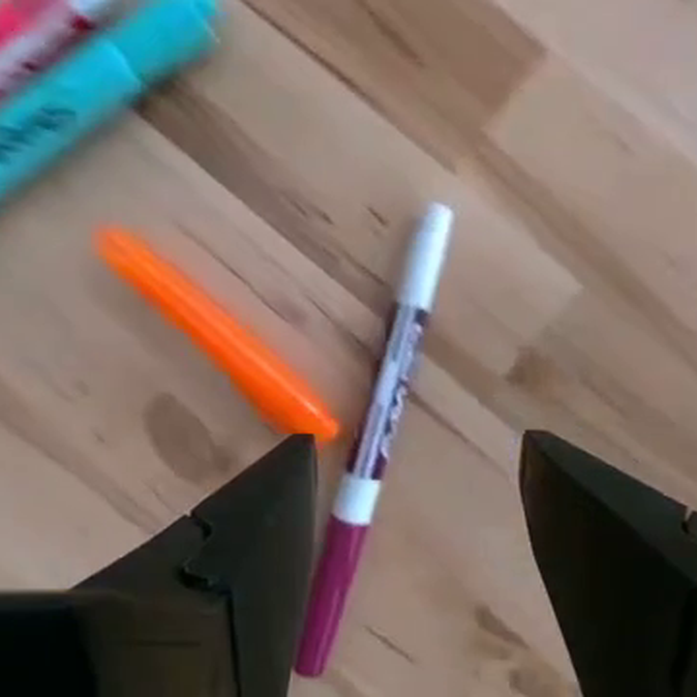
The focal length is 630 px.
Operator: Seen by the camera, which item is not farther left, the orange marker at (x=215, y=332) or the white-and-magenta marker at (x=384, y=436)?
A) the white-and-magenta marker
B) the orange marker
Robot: A
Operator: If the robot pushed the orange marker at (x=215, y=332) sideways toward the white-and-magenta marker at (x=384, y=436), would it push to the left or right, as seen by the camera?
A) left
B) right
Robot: B
